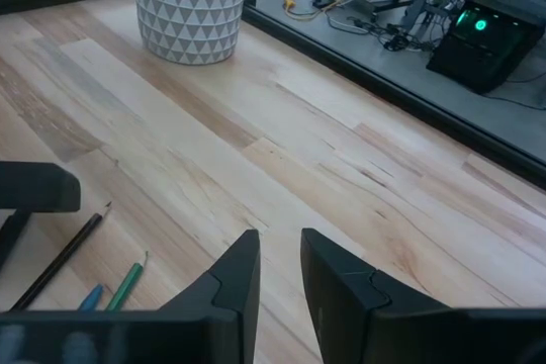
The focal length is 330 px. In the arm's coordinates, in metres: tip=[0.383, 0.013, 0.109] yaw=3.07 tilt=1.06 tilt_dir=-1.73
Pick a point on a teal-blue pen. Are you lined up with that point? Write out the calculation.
Teal-blue pen: pixel (93, 298)
Where the gripper would land if lowered straight down: (230, 342)
Gap right in the image ≈ -0.091 m
Gap up in the image ≈ 0.022 m
Image right, in the arm's axes = (cos(yaw), sin(yaw)) = (cos(3.07), sin(3.07)) = (-0.997, 0.072)
Image up, in the arm's axes = (-sin(yaw), cos(yaw)) = (-0.072, -0.997)
Move = gap right · image right + gap up · image up = -0.091 · (-0.997, 0.072) + 0.022 · (-0.072, -0.997) = (0.089, -0.028) m
Target = tip + move = (0.383, 0.013) + (0.089, -0.028) = (0.472, -0.015) m
Length of the move = √(0.089² + (-0.028)²) = 0.093 m
Lined up (within 0.02 m)? 0.093 ≥ 0.02, so no
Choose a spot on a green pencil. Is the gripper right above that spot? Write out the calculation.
Green pencil: pixel (124, 288)
Where the gripper would land if lowered straight down: (230, 342)
Gap right in the image ≈ -0.072 m
Gap up in the image ≈ 0.029 m
Image right, in the arm's axes = (cos(yaw), sin(yaw)) = (cos(3.07), sin(3.07)) = (-0.997, 0.072)
Image up, in the arm's axes = (-sin(yaw), cos(yaw)) = (-0.072, -0.997)
Move = gap right · image right + gap up · image up = -0.072 · (-0.997, 0.072) + 0.029 · (-0.072, -0.997) = (0.070, -0.034) m
Target = tip + move = (0.383, 0.013) + (0.070, -0.034) = (0.453, -0.021) m
Length of the move = √(0.070² + (-0.034)²) = 0.078 m
Lined up (within 0.02 m)? 0.078 ≥ 0.02, so no
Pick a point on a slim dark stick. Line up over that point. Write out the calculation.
Slim dark stick: pixel (26, 299)
Where the gripper would land if lowered straight down: (230, 342)
Gap right in the image ≈ -0.131 m
Gap up in the image ≈ 0.018 m
Image right, in the arm's axes = (cos(yaw), sin(yaw)) = (cos(3.07), sin(3.07)) = (-0.997, 0.072)
Image up, in the arm's axes = (-sin(yaw), cos(yaw)) = (-0.072, -0.997)
Move = gap right · image right + gap up · image up = -0.131 · (-0.997, 0.072) + 0.018 · (-0.072, -0.997) = (0.129, -0.027) m
Target = tip + move = (0.383, 0.013) + (0.129, -0.027) = (0.512, -0.014) m
Length of the move = √(0.129² + (-0.027)²) = 0.132 m
Lined up before moving (within 0.02 m)? 0.132 ≥ 0.02, so no
